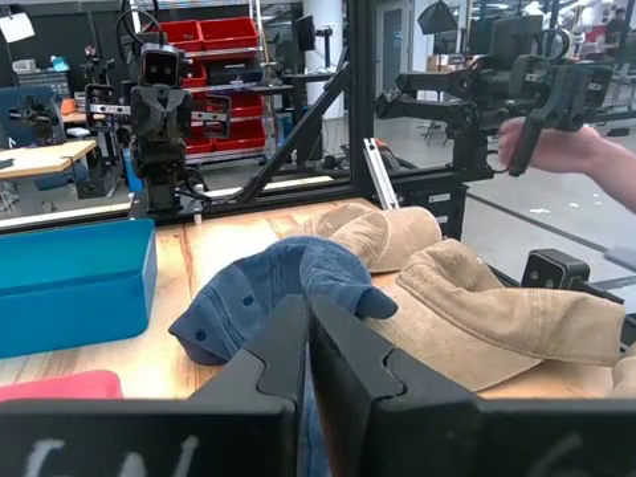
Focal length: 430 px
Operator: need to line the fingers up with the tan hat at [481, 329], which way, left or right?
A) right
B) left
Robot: A
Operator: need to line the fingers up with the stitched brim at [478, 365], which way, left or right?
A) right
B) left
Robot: A
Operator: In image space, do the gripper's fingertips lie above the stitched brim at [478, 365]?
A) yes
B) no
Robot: A
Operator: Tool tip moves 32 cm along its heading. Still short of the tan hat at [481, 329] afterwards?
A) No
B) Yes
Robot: A
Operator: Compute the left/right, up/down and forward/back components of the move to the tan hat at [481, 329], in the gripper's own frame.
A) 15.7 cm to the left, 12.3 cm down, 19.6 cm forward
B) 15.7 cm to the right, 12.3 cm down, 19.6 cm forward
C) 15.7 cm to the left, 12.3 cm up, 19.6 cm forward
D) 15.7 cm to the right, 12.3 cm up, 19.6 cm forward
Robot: B
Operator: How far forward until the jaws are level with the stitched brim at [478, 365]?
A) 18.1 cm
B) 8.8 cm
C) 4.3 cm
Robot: A
